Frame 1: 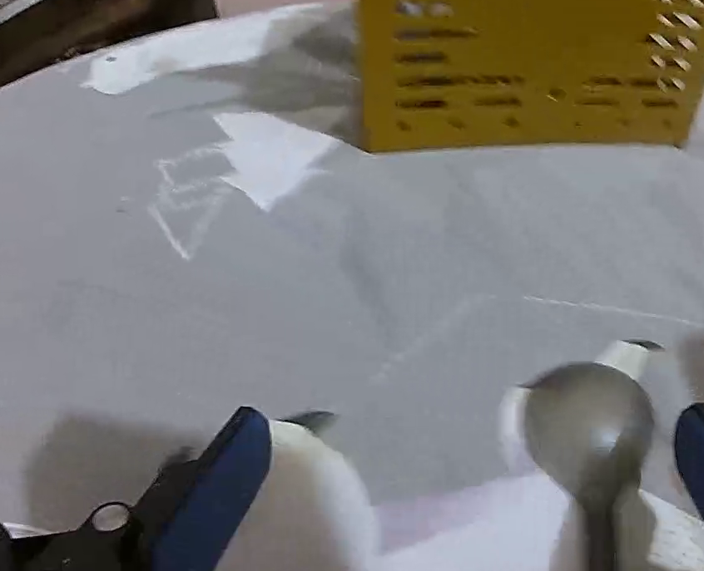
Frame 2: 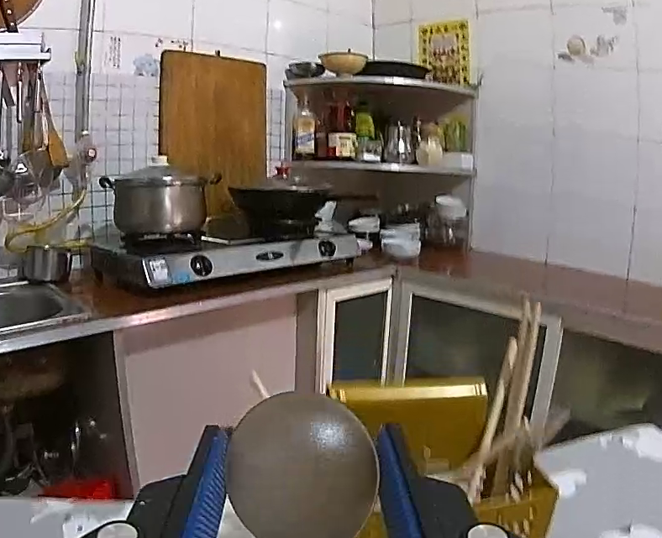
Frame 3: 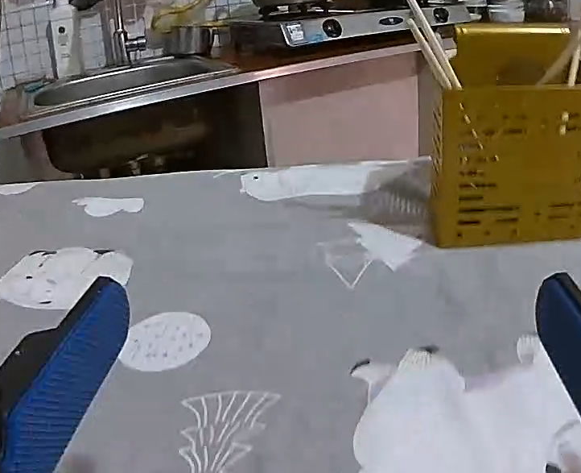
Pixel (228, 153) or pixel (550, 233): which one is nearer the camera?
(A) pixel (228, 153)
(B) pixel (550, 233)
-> B
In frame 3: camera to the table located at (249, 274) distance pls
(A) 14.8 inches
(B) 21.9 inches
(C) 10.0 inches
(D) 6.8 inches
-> A
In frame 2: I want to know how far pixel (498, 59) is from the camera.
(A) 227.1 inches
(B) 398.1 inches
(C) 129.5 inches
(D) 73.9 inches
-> D
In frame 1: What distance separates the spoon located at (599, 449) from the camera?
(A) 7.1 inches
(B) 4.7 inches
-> B
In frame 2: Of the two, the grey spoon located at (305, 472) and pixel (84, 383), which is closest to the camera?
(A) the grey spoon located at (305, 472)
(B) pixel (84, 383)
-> A
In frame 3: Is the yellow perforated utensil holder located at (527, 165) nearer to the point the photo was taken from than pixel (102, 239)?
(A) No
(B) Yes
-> B
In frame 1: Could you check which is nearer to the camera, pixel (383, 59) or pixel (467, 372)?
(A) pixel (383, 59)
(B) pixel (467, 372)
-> B
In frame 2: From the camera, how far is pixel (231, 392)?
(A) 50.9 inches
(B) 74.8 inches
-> A
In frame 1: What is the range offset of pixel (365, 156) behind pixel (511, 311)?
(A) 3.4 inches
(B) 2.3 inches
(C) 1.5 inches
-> B
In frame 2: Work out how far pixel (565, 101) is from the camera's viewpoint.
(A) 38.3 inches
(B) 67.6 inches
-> B
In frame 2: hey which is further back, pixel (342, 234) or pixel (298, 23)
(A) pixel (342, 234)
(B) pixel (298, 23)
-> B
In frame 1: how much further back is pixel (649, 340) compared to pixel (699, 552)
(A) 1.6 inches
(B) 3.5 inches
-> A
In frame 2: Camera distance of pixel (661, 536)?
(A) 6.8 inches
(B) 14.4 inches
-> B
